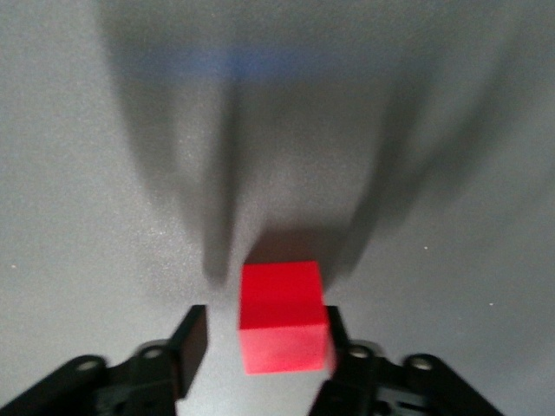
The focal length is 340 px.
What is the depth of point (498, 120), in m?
0.119
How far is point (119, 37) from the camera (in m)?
0.098
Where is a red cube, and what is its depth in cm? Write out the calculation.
Position in the image: (282, 316)
Edges: (279, 261), (286, 372)
Size in pixels = √((286 - 279)² + (372 - 261)²) = 111 px
Physical size ≈ 4.7 cm
Distance from the camera = focal length · physical size / size in pixels = 340 · 4.7 / 111 = 14.4 cm
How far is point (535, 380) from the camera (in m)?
0.236
